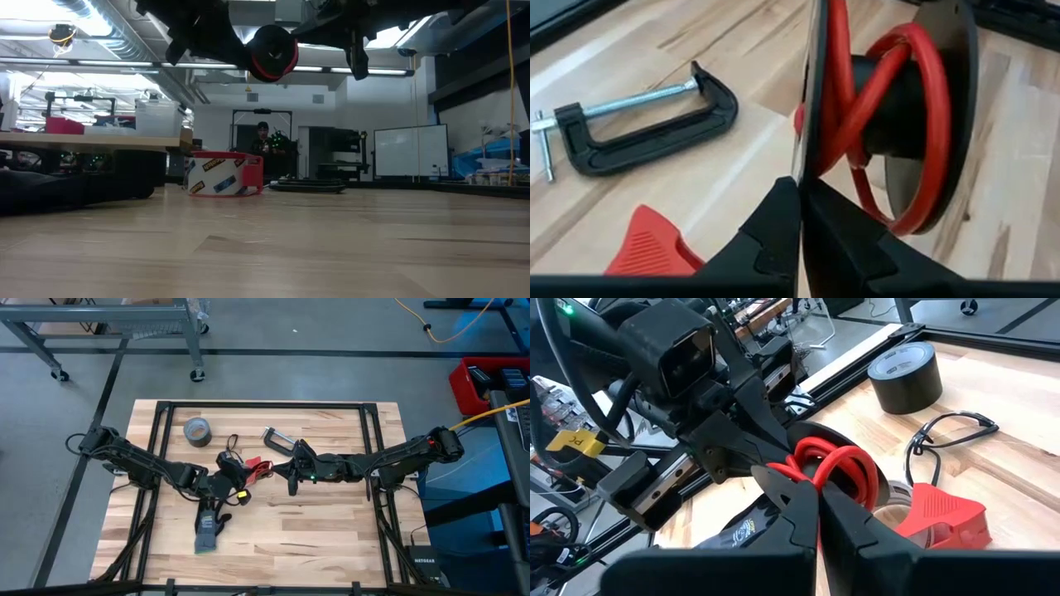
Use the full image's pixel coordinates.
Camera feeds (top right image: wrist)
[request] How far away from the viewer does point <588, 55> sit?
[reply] About 16.3 in
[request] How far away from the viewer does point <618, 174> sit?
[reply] About 12.7 in
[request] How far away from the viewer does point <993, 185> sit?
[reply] About 14.1 in
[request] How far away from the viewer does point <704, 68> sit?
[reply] About 16.5 in
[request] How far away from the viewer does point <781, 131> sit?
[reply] About 14.7 in
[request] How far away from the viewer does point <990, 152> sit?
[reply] About 15.1 in
